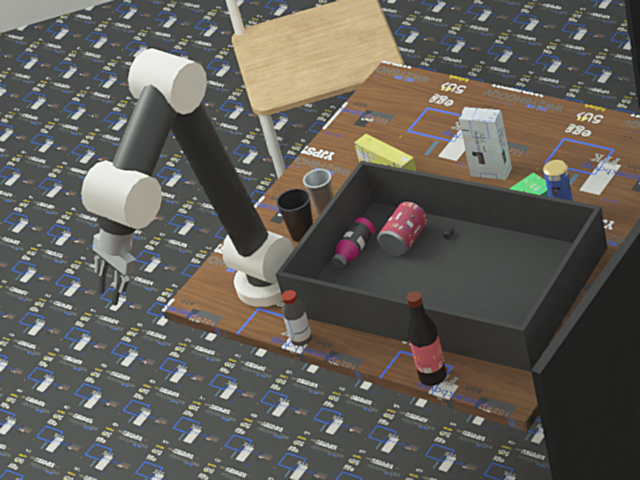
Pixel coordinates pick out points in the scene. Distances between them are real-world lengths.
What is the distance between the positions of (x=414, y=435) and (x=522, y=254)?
899mm

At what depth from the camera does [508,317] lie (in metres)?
4.454

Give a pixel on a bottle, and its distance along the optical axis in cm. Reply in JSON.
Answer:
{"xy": [425, 343], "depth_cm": 426.9}

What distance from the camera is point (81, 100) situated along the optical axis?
266.45 inches

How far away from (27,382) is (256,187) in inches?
37.26

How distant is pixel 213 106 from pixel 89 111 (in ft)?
1.389

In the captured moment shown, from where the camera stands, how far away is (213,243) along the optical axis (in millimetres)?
6081

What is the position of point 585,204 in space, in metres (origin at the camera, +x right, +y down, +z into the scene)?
(0.574, -0.077, 4.498)

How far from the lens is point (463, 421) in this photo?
5336mm

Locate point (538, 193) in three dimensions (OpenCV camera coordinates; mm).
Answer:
(494, -105, 4700)

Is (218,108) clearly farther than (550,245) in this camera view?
Yes

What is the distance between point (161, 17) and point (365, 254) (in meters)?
2.546

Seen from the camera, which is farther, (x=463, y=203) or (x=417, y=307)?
(x=463, y=203)

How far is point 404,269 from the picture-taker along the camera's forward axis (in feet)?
15.218

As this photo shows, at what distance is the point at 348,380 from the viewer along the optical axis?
553.5cm

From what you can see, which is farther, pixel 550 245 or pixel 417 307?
pixel 550 245

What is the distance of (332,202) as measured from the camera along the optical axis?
468.1 centimetres

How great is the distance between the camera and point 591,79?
247.96 inches
